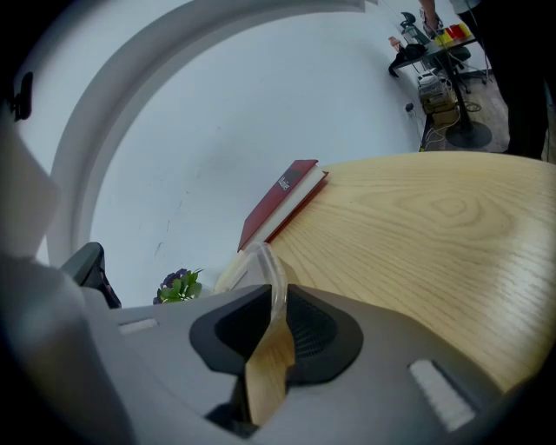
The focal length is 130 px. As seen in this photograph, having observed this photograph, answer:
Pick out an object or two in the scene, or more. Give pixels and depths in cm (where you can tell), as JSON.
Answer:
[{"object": "side table", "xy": [434, 43]}, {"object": "book", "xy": [282, 200], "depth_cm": 24.5}]

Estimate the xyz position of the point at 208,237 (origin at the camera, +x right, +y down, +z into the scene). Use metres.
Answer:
(-0.231, 0.056, 0.395)

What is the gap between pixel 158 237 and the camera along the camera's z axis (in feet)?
1.132

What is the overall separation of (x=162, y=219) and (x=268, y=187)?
14.21 inches

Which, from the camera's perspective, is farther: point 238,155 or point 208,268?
point 208,268

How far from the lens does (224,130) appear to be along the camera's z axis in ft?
1.096

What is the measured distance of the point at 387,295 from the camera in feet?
0.250

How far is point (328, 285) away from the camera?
0.123 m

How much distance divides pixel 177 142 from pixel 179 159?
2.19 inches

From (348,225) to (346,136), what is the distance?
1.517ft

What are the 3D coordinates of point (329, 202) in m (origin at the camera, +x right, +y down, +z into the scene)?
(0.084, -0.031, 0.210)

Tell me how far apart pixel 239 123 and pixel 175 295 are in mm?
465

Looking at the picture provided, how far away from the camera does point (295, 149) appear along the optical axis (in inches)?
15.76

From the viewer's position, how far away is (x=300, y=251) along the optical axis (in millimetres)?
192

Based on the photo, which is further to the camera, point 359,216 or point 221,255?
point 221,255

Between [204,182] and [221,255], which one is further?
[221,255]

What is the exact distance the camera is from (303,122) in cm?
38.4

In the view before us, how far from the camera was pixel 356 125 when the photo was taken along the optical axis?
42.0cm
